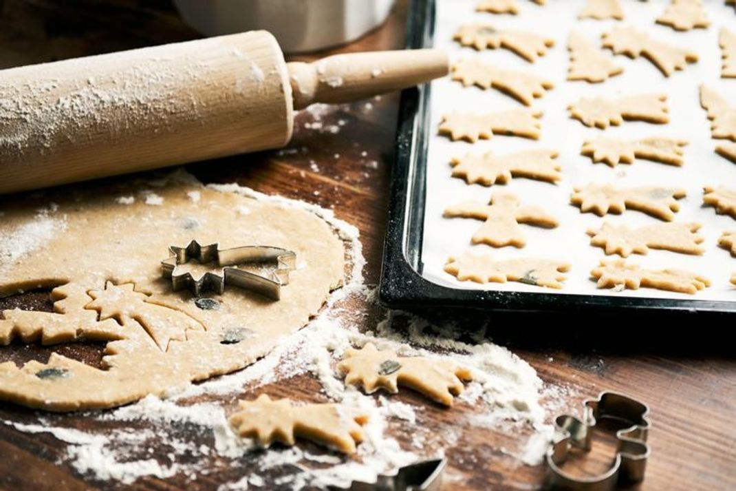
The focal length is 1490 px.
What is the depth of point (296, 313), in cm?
72.9
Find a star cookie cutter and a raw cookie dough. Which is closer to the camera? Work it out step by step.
Star cookie cutter: at (229, 268), depth ≈ 74.2 cm
Raw cookie dough: at (298, 423), depth ≈ 66.7 cm
Comparison: 66.7 < 74.2
Closer to the camera: raw cookie dough
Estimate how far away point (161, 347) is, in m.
0.707
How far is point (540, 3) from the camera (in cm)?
98.8
